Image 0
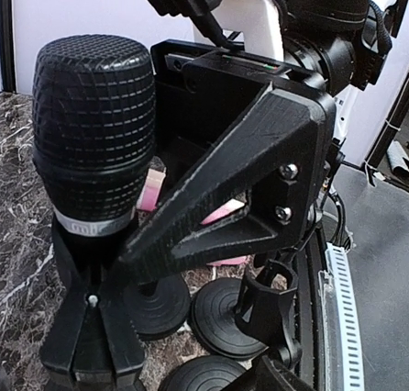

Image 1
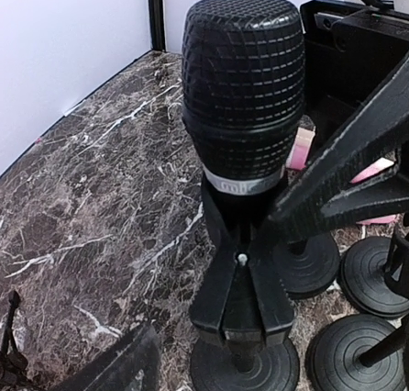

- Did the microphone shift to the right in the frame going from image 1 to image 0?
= no
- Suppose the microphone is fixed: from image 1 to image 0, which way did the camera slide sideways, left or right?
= right
